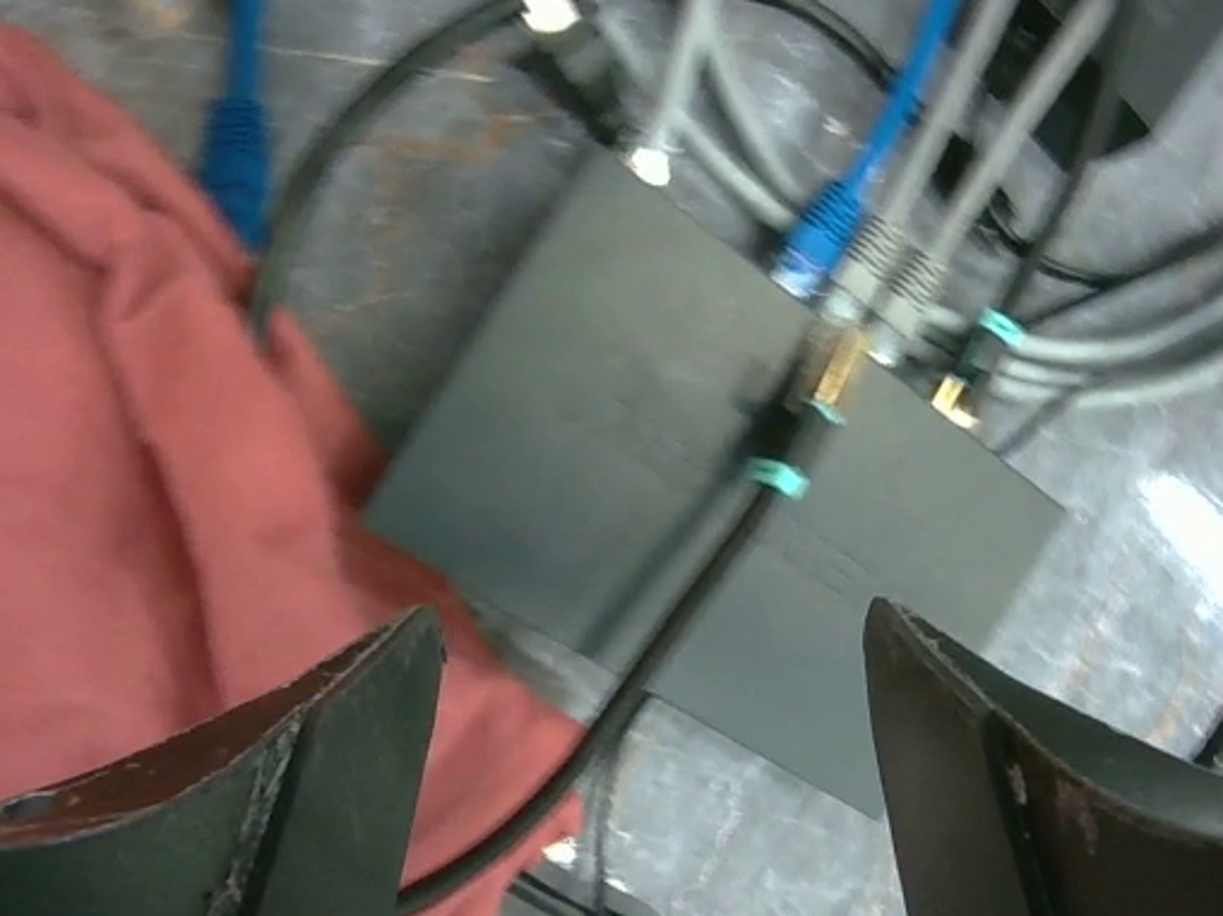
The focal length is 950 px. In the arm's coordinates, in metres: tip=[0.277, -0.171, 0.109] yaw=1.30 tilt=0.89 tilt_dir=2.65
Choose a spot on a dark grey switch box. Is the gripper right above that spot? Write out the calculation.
Dark grey switch box: at (563, 482)
Where the gripper would land: (571, 586)
Gap right in the picture ≈ -0.002 m
Gap up in the picture ≈ 0.024 m
Picture right, in the arm's axes = (cos(yaw), sin(yaw)) = (cos(1.30), sin(1.30)) = (0.267, 0.964)
Picture up, in the arm's axes = (-sin(yaw), cos(yaw)) = (-0.964, 0.267)
Move = gap right × picture right + gap up × picture up = -0.002 × (0.267, 0.964) + 0.024 × (-0.964, 0.267) = (-0.024, 0.004) m
Target = tip + move = (0.277, -0.171) + (-0.024, 0.004) = (0.253, -0.167) m
Distance to move = √((-0.024)² + 0.004²) = 0.024 m
Lined up (within 0.02 m)? 0.024 ≥ 0.02, so no
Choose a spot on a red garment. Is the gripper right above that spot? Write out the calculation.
Red garment: at (126, 544)
Where the gripper would land: (571, 586)
Gap right in the picture ≈ -0.093 m
Gap up in the picture ≈ 0.011 m
Picture right, in the arm's axes = (cos(yaw), sin(yaw)) = (cos(1.30), sin(1.30)) = (0.267, 0.964)
Picture up, in the arm's axes = (-sin(yaw), cos(yaw)) = (-0.964, 0.267)
Move = gap right × picture right + gap up × picture up = -0.093 × (0.267, 0.964) + 0.011 × (-0.964, 0.267) = (-0.035, -0.087) m
Target = tip + move = (0.277, -0.171) + (-0.035, -0.087) = (0.242, -0.258) m
Distance to move = √((-0.035)² + (-0.087)²) = 0.094 m
Lined up (within 0.02 m)? 0.094 ≥ 0.02, so no
